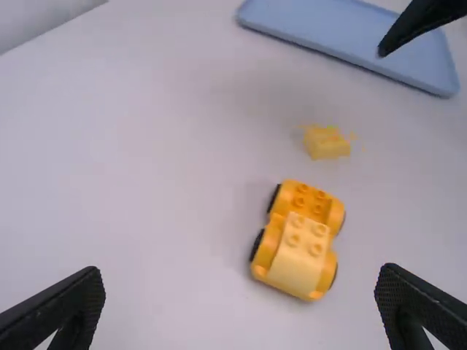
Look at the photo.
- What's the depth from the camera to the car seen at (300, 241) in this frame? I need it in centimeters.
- 19.6 centimeters
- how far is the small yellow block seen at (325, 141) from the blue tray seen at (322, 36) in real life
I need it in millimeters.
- 283 millimeters
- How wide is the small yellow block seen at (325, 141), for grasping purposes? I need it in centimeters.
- 5.0 centimeters
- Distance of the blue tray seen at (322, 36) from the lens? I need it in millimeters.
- 485 millimeters
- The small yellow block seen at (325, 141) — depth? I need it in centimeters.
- 29.7 centimeters
